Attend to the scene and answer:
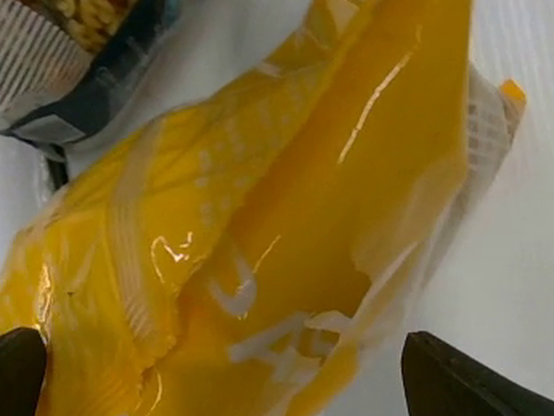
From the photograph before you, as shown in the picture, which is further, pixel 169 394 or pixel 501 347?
pixel 501 347

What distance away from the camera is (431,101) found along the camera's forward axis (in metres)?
0.10

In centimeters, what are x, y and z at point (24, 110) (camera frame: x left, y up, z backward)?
(9.7, 3.8, -24.2)

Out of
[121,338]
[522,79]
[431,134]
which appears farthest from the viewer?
[522,79]

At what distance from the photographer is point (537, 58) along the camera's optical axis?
0.31 m

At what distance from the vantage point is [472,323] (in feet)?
1.05

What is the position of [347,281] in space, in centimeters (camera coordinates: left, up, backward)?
(-1.3, -1.4, -12.0)

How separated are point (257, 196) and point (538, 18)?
25.7 cm

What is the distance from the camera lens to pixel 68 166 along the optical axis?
34.4 centimetres

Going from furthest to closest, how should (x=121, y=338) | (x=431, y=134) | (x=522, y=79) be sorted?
(x=522, y=79) → (x=121, y=338) → (x=431, y=134)

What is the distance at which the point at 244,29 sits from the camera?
1.080 ft

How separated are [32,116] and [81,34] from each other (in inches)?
1.51

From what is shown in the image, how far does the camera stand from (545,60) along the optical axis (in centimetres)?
31.3

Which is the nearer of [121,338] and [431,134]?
[431,134]

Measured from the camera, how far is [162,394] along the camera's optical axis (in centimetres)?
12.1

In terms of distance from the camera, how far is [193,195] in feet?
0.45

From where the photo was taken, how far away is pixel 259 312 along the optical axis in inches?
4.43

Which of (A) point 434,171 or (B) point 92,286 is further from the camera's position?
(B) point 92,286

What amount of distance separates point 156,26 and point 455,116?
0.631 ft

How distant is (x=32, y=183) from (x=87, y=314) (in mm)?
227

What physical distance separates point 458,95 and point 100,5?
0.18m

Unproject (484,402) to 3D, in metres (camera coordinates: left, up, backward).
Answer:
(-0.033, -0.031, -0.099)

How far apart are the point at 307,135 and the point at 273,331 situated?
3.8 centimetres
